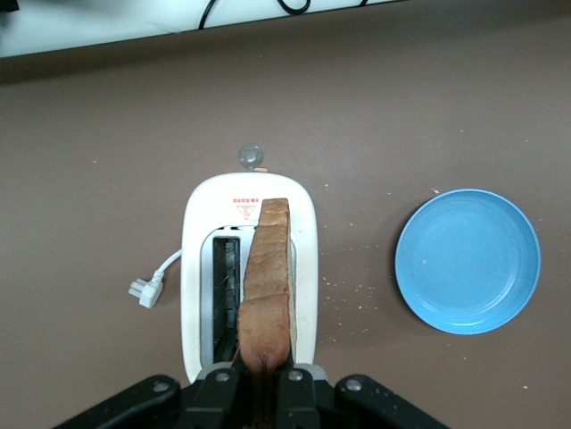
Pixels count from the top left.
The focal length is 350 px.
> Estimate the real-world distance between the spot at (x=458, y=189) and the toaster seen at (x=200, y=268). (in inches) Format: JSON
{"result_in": 13.9}
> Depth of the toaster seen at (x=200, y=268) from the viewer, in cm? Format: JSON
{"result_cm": 31.7}
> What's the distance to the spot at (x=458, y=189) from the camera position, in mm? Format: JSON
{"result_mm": 463}
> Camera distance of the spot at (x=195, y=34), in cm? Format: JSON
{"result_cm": 47.3}
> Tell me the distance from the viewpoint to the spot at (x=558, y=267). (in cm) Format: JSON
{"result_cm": 49.3}
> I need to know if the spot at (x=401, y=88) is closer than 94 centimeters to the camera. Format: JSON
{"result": true}
